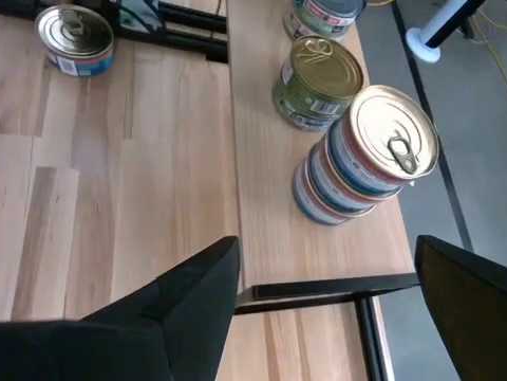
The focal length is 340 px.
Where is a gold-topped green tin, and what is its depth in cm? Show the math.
Position in the image: (319, 77)
Opposite edges: (299, 128), (337, 42)
Size in the image = √((337 − 299)² + (128 − 42)²) = 94 px
Actual size ≈ 10.5 cm
Depth = focal length × actual size / size in the image = 340 × 10.5 / 94 = 38.0 cm
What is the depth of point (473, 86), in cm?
251.6
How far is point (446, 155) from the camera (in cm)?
209.2
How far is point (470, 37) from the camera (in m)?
2.781
